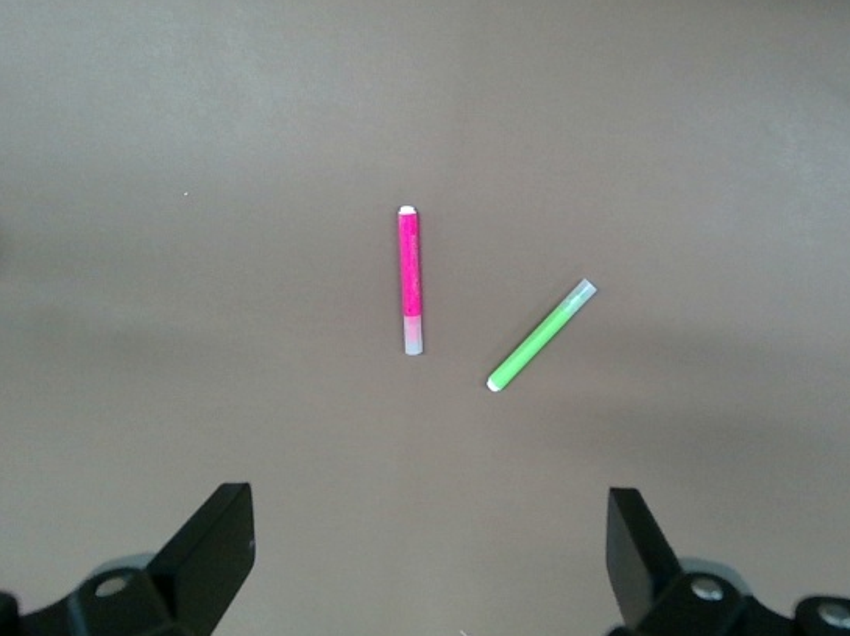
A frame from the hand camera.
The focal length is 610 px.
Q1. If the frame were rotated by two half-turns, where would the light green pen at (551, 326) sit relative to the magenta-pink pen at (407, 225), left or right?
A1. right

Q2. Would a robot be mistaken if it reported that the magenta-pink pen at (407, 225) appears left of the light green pen at (551, 326) in the camera image?
A2. no

